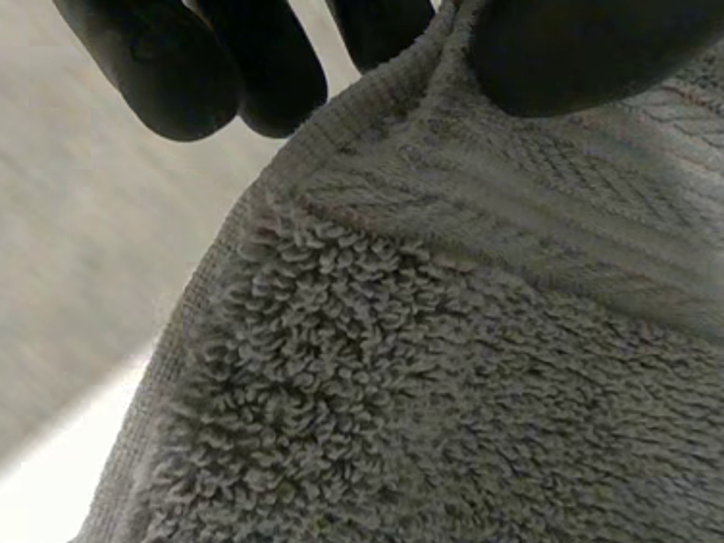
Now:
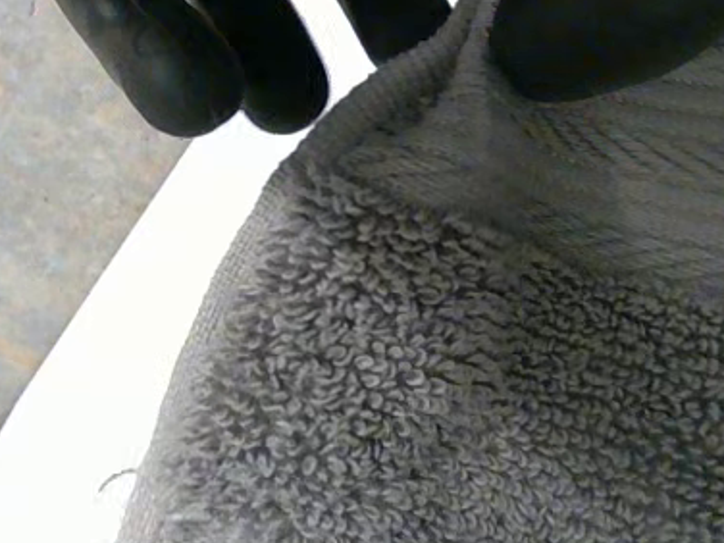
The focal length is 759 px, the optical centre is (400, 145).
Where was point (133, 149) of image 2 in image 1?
[54, 382]
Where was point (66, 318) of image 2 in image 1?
out of view
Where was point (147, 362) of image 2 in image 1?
out of view
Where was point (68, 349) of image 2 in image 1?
out of view
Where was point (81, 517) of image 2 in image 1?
out of view
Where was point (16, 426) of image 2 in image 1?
out of view
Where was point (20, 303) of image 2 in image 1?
out of view
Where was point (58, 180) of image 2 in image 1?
out of view
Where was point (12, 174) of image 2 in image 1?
out of view
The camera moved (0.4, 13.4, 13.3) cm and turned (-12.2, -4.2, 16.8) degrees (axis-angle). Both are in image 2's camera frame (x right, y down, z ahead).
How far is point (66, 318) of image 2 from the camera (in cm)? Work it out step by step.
Same point in image 1: out of view, so can't triangulate
Depth by eye ≈ 58.6 cm
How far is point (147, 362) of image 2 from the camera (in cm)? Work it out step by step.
Same point in image 1: out of view, so can't triangulate
Depth by eye ≈ 42.3 cm
